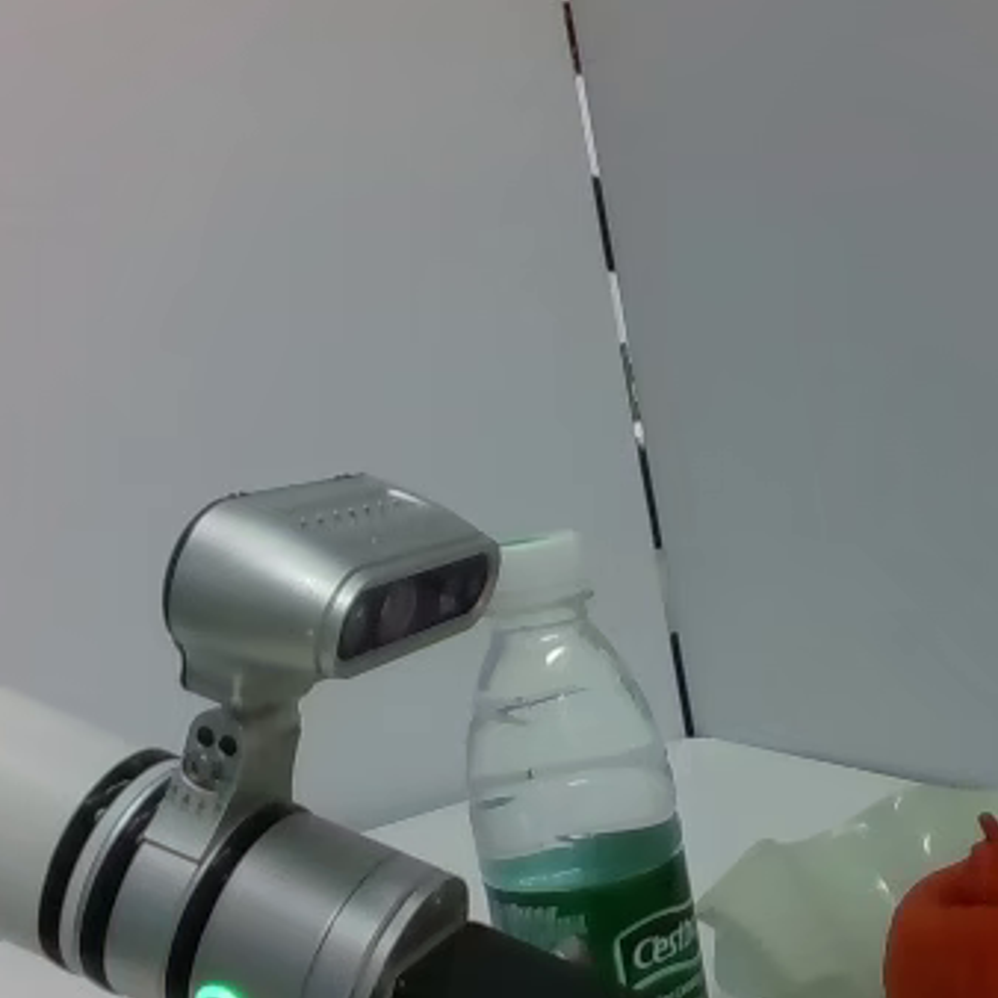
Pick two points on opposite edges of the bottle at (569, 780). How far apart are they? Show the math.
Real size ≈ 5.7 cm
Opposite edges: (469, 797), (667, 765)
Apparent size = √((667 − 469)² + (797 − 765)²) = 201 px
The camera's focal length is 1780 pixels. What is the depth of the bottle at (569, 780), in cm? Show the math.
Distance from the camera = focal length × real size / apparent size = 1780 × 5.7 / 201 = 50.5 cm
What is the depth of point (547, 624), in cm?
49.8
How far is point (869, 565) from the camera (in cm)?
84.5
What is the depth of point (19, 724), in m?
0.418
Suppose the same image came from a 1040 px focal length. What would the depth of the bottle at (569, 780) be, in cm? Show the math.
Distance from the camera = focal length × real size / apparent size = 1040 × 5.7 / 201 = 29.5 cm
